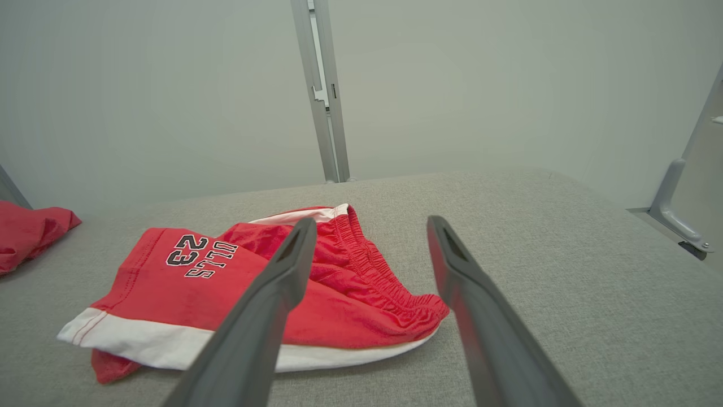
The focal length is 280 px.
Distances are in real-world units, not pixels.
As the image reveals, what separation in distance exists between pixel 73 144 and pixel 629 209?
5.425 ft

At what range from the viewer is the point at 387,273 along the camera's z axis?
28.4 cm

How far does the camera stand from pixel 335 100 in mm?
720

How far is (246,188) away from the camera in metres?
0.835

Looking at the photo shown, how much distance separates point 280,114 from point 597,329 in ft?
2.402

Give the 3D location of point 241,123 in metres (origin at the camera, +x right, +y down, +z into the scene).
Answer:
(-0.319, -0.211, 0.742)

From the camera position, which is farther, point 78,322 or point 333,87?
point 333,87

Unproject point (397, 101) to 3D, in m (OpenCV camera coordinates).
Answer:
(0.094, -0.260, 0.718)

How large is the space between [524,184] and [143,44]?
0.879m

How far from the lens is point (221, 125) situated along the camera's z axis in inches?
29.24

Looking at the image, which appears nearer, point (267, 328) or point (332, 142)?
point (267, 328)

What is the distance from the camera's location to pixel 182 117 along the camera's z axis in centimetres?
73.1

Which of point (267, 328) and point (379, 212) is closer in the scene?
point (267, 328)

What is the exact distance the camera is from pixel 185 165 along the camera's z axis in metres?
0.796

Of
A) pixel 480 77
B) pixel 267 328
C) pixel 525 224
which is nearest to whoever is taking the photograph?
pixel 267 328

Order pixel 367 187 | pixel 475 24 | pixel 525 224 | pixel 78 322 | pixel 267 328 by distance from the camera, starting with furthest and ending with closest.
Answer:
1. pixel 475 24
2. pixel 367 187
3. pixel 525 224
4. pixel 78 322
5. pixel 267 328

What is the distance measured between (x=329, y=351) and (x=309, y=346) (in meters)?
0.016

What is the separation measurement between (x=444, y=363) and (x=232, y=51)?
0.757 meters

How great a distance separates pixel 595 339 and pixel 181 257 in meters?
0.371

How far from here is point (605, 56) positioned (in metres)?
0.639

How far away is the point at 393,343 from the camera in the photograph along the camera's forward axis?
20.5 cm

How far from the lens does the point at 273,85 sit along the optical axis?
696 millimetres

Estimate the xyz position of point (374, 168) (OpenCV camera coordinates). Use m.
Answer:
(0.040, -0.098, 0.812)
